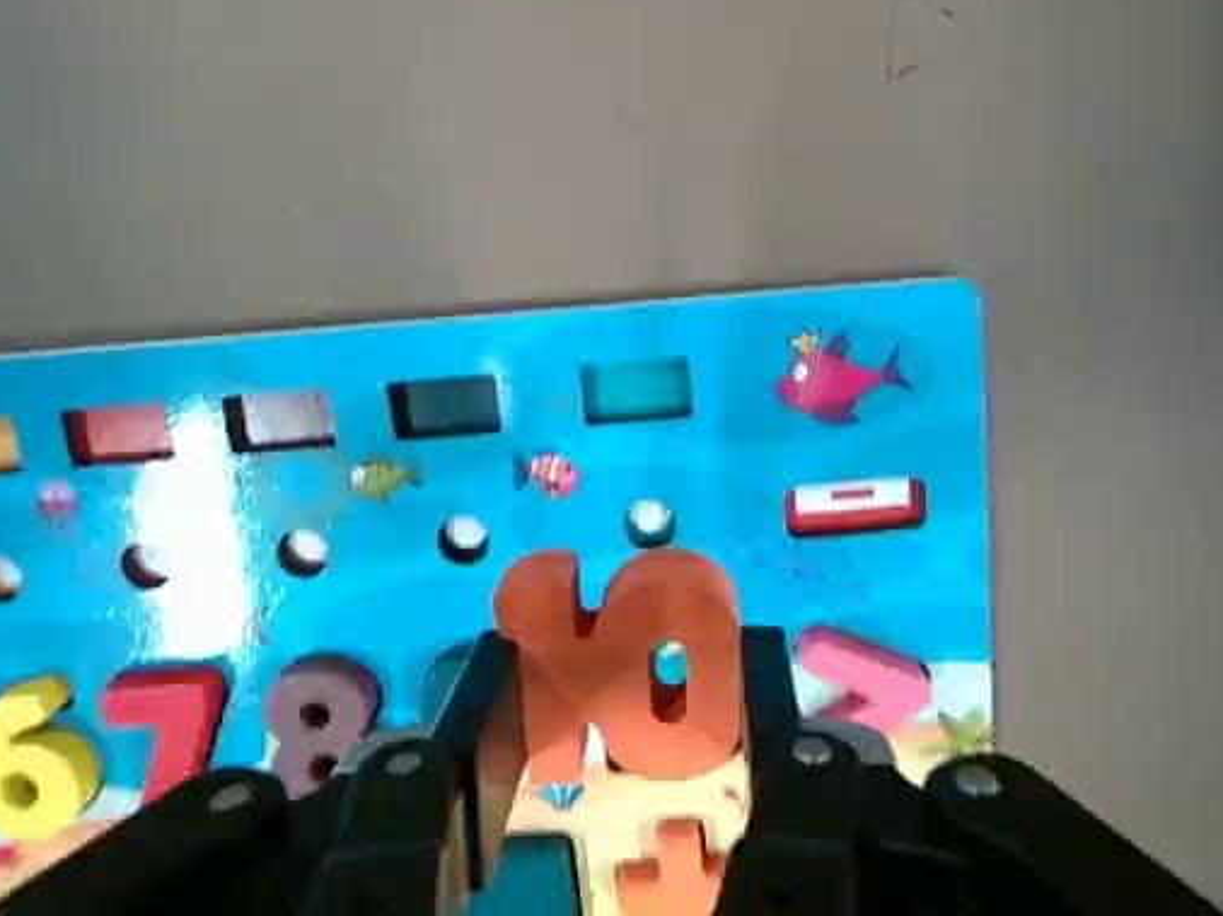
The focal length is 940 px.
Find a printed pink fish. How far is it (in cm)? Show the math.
Position in the image: (554, 474)
Endpoints: (516, 474), (578, 474)
Size in pixels = 578 − 516 = 62 px
Physical size ≈ 1.5 cm
Depth = focal length × physical size / size in pixels = 940 × 1.5 / 62 = 22.7 cm
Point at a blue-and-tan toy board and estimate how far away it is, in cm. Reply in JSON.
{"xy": [189, 540], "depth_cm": 22.5}
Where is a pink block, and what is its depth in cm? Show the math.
Position in the image: (888, 687)
Endpoints: (806, 666), (923, 705)
Size in pixels = √((923 − 806)² + (705 − 666)²) = 123 px
Physical size ≈ 3.1 cm
Depth = focal length × physical size / size in pixels = 940 × 3.1 / 123 = 23.7 cm
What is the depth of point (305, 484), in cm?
22.3
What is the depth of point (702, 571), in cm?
15.0
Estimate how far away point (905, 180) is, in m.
0.215
